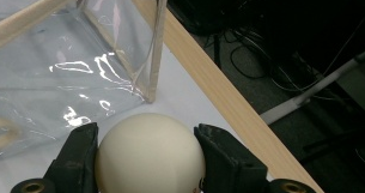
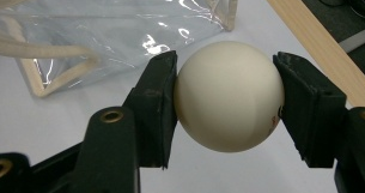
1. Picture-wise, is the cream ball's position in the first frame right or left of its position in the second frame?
Left
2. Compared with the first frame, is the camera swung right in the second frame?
No
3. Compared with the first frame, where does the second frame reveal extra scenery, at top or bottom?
Bottom
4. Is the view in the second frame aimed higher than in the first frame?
No
